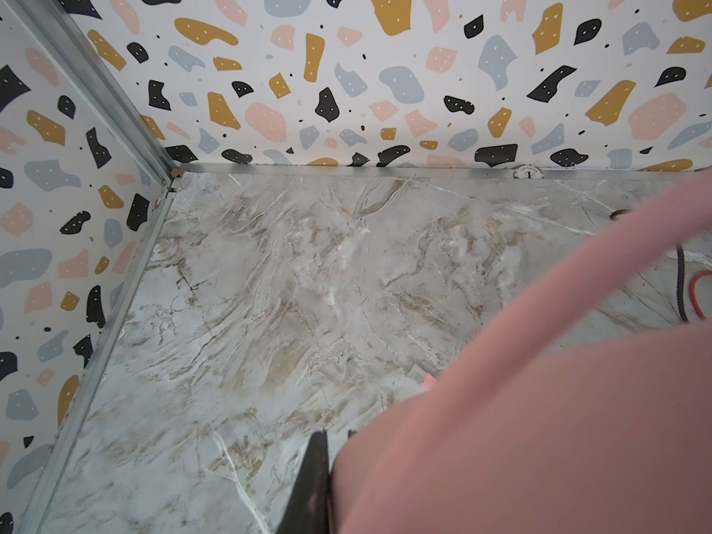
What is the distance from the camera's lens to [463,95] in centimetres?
38.9

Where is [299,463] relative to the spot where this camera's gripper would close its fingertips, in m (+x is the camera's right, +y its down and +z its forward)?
(-0.052, 0.127, 0.197)

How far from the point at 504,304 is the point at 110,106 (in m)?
0.55

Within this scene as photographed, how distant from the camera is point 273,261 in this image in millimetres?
392

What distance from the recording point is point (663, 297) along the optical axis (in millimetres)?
352

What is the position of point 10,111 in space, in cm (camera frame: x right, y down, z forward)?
(-36.2, -15.3, 30.5)

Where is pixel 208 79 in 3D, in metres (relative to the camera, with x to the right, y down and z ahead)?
(-0.189, -0.223, 0.386)

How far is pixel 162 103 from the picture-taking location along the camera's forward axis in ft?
1.36

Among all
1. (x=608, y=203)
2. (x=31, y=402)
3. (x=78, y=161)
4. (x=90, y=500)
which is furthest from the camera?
(x=608, y=203)

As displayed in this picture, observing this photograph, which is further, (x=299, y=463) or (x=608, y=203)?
(x=608, y=203)

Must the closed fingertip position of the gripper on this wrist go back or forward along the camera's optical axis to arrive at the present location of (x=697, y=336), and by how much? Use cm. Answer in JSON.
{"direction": "back", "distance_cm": 3.8}

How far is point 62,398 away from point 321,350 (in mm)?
339

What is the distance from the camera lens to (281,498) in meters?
0.28

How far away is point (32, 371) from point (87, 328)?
73 millimetres

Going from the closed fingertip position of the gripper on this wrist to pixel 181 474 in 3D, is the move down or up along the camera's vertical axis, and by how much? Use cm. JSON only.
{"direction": "down", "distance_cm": 14.0}

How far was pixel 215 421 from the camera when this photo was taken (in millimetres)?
308

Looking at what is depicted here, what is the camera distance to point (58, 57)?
33.9 centimetres

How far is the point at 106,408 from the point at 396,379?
325 millimetres

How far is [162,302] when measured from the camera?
372 mm

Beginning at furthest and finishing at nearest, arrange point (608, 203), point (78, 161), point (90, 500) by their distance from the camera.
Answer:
point (608, 203) > point (78, 161) > point (90, 500)

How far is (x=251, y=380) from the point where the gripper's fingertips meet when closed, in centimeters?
26.7

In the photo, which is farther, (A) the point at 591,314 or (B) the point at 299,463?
(A) the point at 591,314

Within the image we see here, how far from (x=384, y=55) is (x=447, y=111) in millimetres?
107

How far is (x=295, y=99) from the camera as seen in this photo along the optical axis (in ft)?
1.32

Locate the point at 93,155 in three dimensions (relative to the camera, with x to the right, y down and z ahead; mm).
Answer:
(-352, -139, 393)

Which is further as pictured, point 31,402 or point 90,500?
point 31,402

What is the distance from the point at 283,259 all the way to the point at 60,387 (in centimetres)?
31.6
